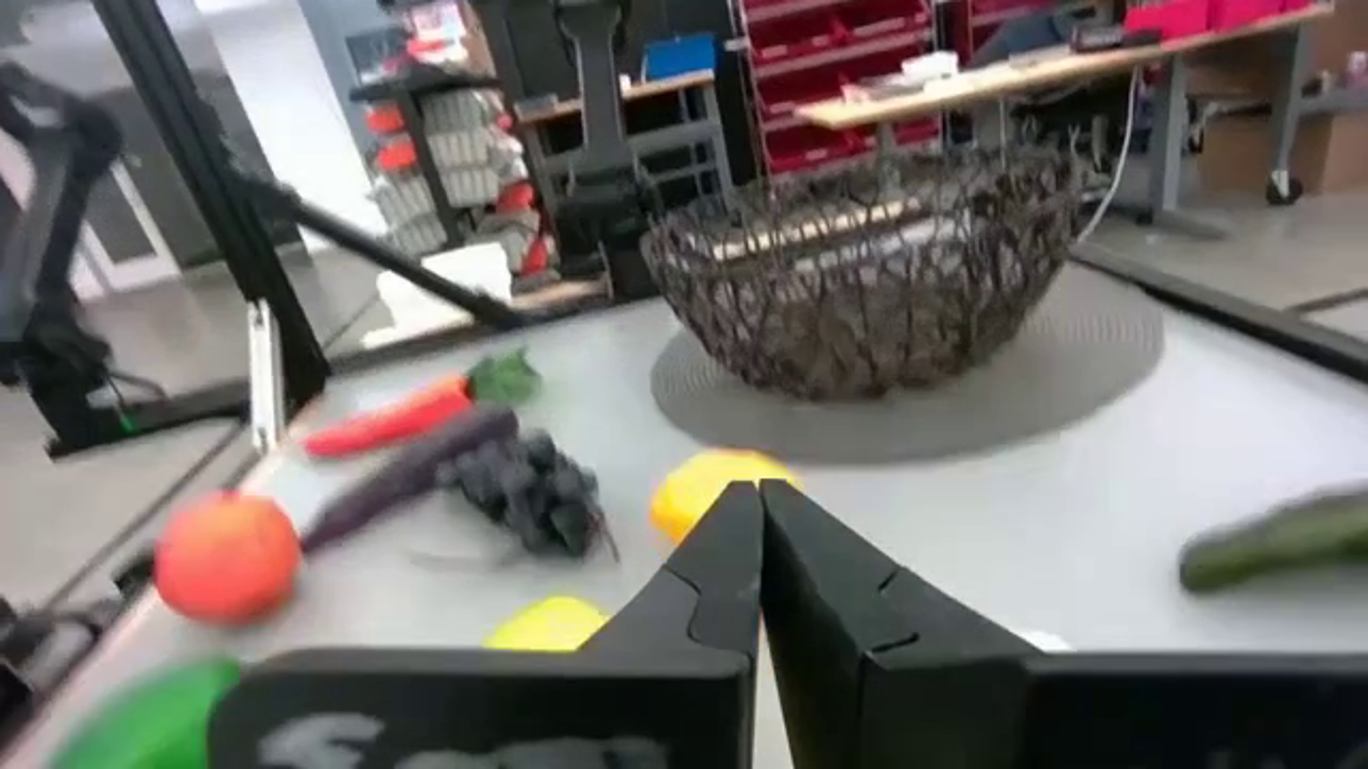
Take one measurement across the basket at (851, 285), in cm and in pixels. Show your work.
True span ≈ 24.5 cm
Edge pixels: (676, 316), (1071, 241)
Span in the image = √((1071 - 676)² + (316 - 241)²) = 402 px
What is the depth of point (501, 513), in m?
0.403
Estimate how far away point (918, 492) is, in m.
0.365
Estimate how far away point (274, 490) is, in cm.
53.5
